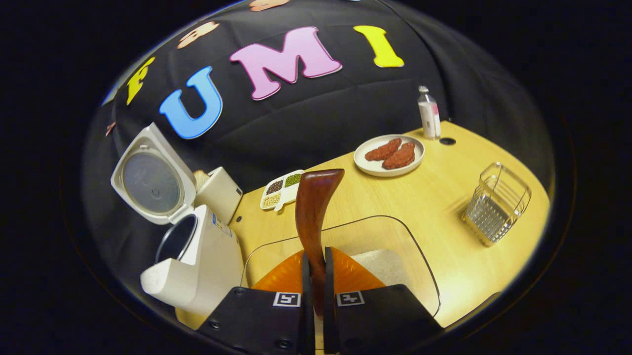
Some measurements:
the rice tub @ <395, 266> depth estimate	19.0 centimeters
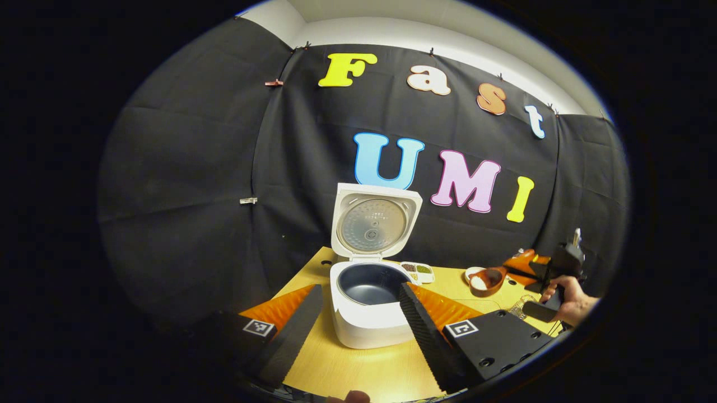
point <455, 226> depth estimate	80.8 centimeters
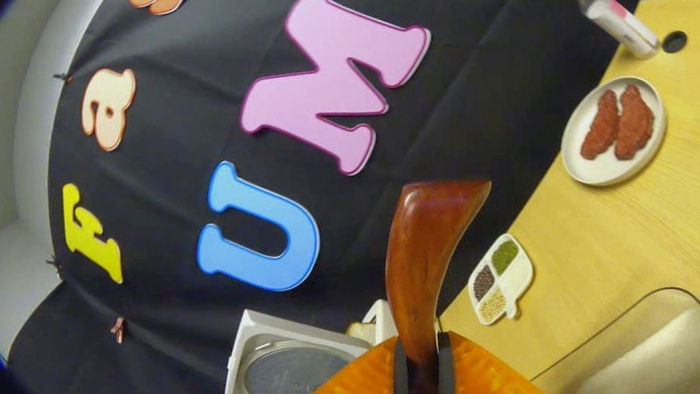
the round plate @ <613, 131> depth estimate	36.0 centimeters
